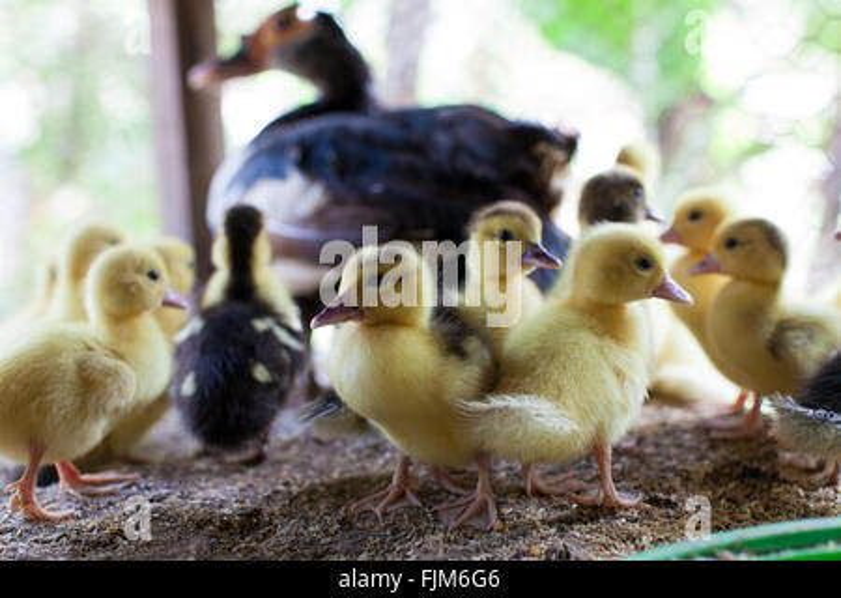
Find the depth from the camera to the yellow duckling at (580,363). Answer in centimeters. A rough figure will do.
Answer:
49 centimeters
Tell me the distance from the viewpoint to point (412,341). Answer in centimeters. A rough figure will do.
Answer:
48 centimeters
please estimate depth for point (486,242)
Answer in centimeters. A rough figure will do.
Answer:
55 centimeters
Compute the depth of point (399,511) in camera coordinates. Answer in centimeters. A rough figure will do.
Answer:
51 centimeters
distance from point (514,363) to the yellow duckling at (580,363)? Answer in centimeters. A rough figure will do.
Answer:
3 centimeters
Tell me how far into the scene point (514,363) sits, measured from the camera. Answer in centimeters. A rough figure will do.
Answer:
50 centimeters
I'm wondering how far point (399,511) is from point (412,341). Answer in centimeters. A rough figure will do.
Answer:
9 centimeters
